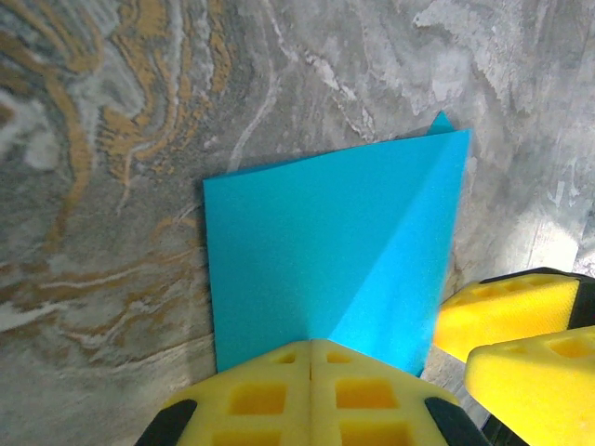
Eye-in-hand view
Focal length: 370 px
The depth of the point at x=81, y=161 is 5cm.
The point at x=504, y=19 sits 13cm from the camera.
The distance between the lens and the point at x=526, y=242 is 25cm.
